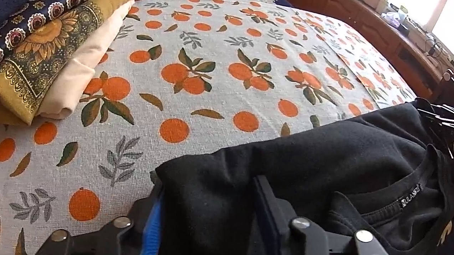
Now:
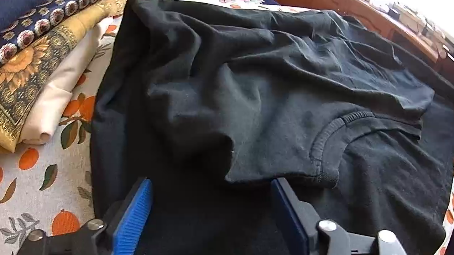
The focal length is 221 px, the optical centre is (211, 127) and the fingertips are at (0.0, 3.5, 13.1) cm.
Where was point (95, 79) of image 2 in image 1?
[118, 59]
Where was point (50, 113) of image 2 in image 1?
[73, 89]
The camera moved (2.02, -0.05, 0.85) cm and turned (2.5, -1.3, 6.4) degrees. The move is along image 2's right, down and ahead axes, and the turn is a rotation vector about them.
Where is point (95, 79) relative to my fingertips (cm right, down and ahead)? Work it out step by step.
In image 1: (118, 59)
Lens distortion: too large to triangulate
Depth by eye ≈ 18.8 cm
Right of the camera ≈ -11.1 cm
Down from the camera ≈ -4.7 cm
Offset = (right, down, depth) - fingertips = (-11.1, -4.7, 18.8) - (0.0, 3.5, 13.1) = (-11.1, -8.2, 5.7) cm
Between the fingers? no
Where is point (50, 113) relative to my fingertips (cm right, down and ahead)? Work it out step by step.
In image 1: (73, 89)
Lens distortion: too large to triangulate
Depth by eye ≈ 13.7 cm
Right of the camera ≈ -12.4 cm
Down from the camera ≈ -1.1 cm
Offset = (right, down, depth) - fingertips = (-12.4, -1.1, 13.7) - (0.0, 3.5, 13.1) = (-12.4, -4.6, 0.6) cm
Between the fingers? no
